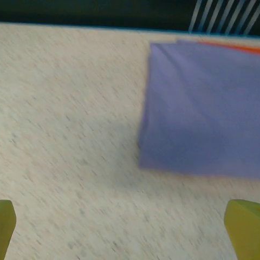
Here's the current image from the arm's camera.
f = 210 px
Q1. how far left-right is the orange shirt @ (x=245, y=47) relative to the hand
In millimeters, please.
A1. right: 213 millimeters

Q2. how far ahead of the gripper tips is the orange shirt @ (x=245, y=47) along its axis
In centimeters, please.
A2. 30.9 centimeters

